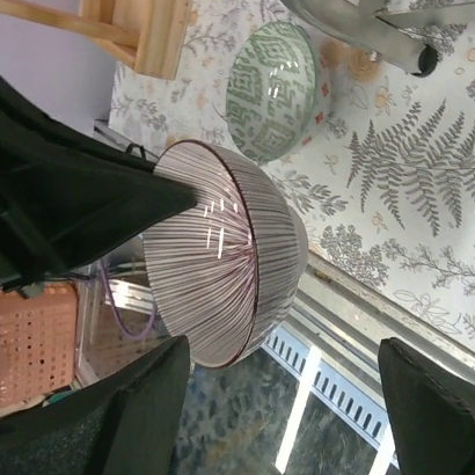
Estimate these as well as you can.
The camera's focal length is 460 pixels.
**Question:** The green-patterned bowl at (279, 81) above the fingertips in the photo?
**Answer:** Yes.

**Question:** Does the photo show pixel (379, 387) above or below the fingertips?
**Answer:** Below.

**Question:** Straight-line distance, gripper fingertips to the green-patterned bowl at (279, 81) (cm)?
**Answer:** 35.2 cm.

